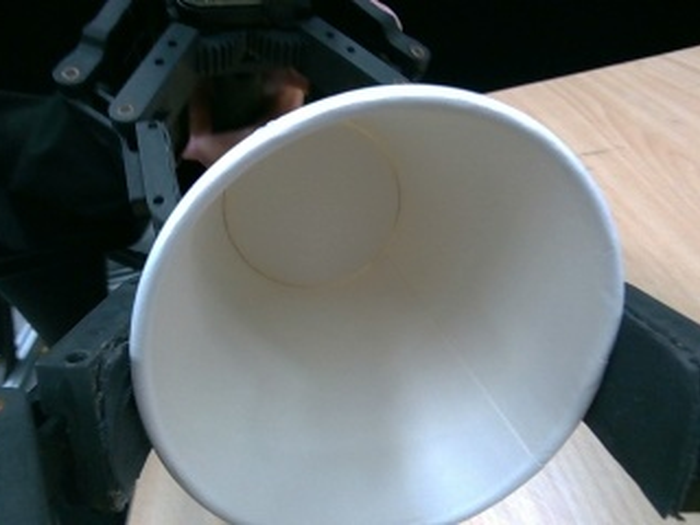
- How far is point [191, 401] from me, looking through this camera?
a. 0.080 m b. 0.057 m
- a.
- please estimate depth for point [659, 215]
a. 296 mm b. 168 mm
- a.
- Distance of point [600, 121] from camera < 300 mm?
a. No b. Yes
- a.
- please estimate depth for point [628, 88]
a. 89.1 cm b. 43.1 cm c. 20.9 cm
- b.
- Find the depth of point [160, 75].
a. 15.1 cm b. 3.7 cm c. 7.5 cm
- a.
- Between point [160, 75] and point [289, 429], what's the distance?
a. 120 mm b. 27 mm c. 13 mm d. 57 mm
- a.
